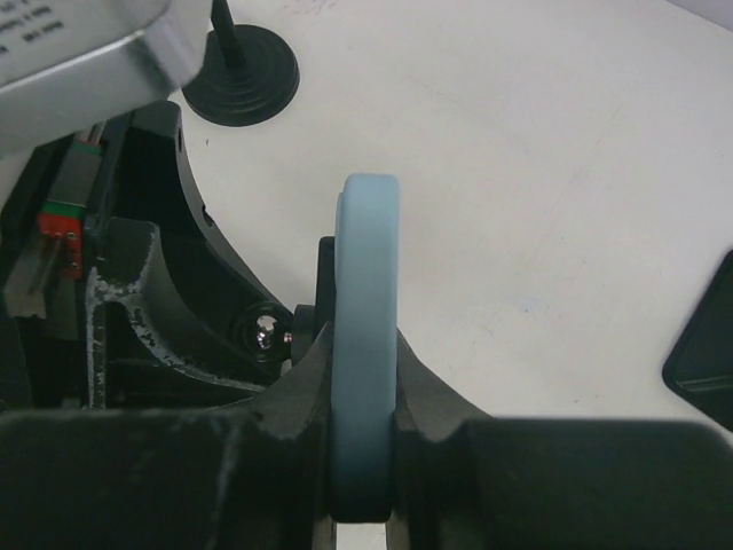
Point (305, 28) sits 45.8 cm from the camera.
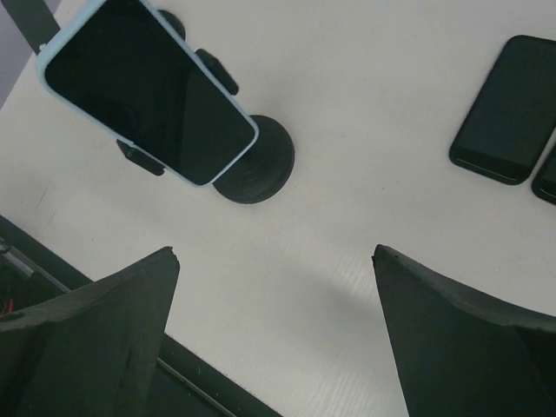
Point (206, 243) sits 41.8 cm from the camera.
